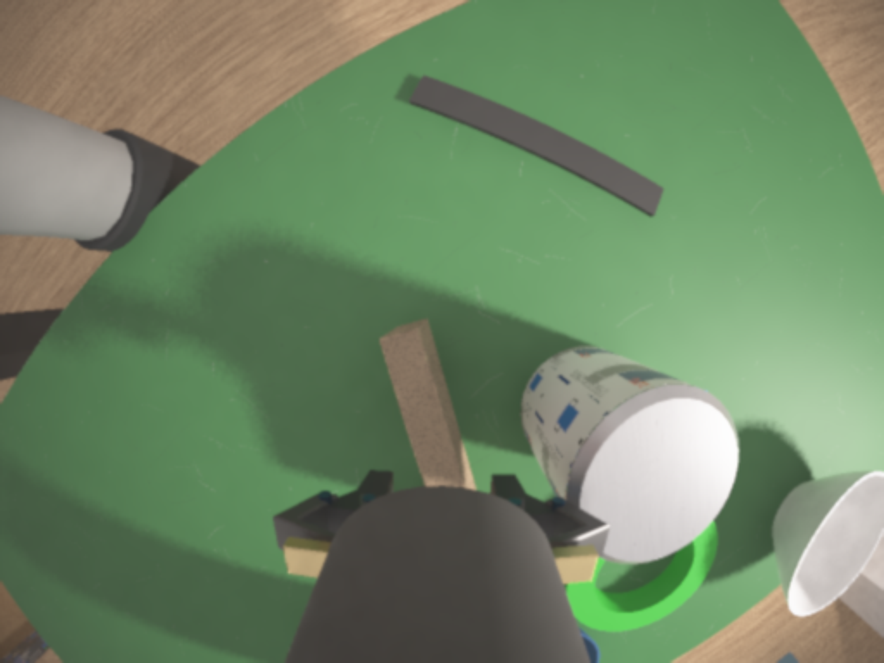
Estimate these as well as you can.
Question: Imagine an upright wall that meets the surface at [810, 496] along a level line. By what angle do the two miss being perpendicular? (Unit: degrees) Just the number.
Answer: 62

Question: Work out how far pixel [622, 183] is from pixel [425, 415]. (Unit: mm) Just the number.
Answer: 171

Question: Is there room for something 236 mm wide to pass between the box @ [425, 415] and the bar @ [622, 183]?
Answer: no

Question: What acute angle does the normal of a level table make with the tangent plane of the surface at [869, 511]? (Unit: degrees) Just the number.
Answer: 22

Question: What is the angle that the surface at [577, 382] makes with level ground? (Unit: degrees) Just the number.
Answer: 90

